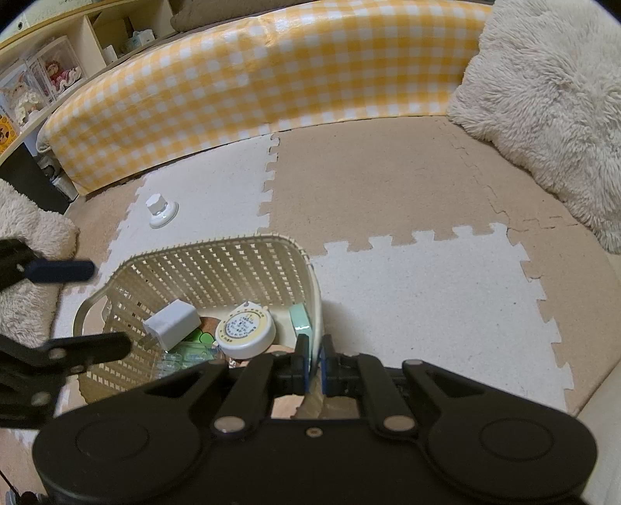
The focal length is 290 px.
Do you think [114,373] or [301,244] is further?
[301,244]

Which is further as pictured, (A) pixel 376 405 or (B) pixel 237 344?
(B) pixel 237 344

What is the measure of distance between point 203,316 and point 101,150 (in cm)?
48.8

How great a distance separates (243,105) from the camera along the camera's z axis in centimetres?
42.6

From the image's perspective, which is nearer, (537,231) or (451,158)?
(537,231)

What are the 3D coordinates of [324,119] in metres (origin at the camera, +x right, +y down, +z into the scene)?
(0.012, -0.269, 0.467)

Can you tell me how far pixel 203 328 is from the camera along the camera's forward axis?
0.267 meters

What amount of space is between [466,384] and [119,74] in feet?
2.008

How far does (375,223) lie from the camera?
1.047 ft

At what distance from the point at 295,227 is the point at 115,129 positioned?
0.442 m

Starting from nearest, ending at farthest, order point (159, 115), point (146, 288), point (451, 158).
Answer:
1. point (146, 288)
2. point (451, 158)
3. point (159, 115)

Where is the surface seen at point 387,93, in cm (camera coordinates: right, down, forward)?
(12.1, -30.8, 42.4)

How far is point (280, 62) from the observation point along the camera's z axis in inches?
14.04

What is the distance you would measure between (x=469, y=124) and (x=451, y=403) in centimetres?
46.5

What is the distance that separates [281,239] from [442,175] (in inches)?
10.45

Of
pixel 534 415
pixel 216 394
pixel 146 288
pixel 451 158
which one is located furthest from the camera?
pixel 451 158

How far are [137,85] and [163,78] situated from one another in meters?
0.056

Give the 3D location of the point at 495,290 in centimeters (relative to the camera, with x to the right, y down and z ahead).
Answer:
(17.3, 1.9, 24.4)

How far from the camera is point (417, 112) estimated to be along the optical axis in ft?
1.457

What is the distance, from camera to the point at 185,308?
25.3 cm

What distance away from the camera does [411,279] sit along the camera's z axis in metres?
0.270

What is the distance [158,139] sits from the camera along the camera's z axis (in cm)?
46.2

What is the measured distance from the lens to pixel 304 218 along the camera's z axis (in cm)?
34.3
